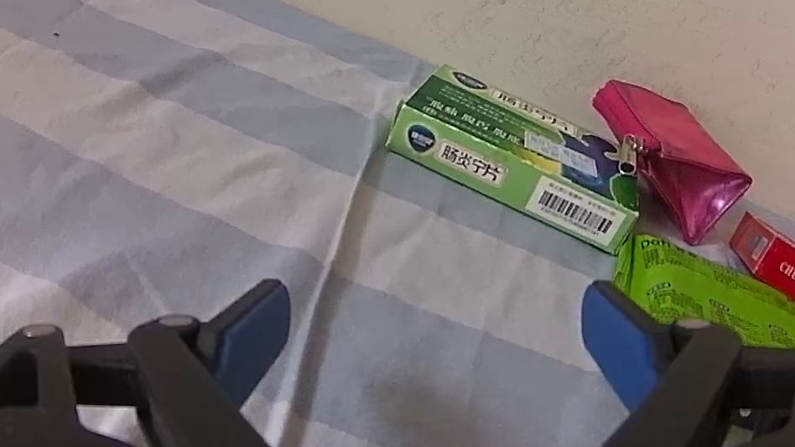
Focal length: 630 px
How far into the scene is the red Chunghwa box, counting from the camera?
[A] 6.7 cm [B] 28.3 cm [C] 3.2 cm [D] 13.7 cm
B

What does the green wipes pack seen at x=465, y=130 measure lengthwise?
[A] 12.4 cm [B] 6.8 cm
A

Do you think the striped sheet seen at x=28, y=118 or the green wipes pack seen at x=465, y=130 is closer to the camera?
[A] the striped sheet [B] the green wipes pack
A

